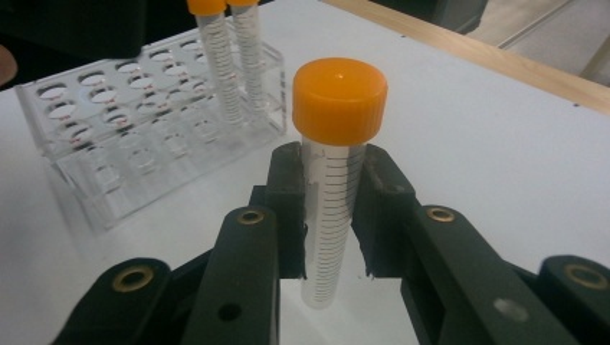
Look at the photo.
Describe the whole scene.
A dark gripper holds a clear plastic tube with an orange screw cap upright above a pale table. Behind it on the left is a clear rack with many round holes, holding two more orange-capped tubes at its far end. The table has a wood-coloured edge, with part of a floor visible beyond it.
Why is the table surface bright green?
The table surface isn't green; it is white or pale grey.
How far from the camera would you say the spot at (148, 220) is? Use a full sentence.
The distance between the lens and the spot at (148, 220) is 21.4 centimetres.
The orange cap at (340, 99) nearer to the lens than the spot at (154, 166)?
Yes
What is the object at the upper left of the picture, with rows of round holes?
A clear plastic tube rack
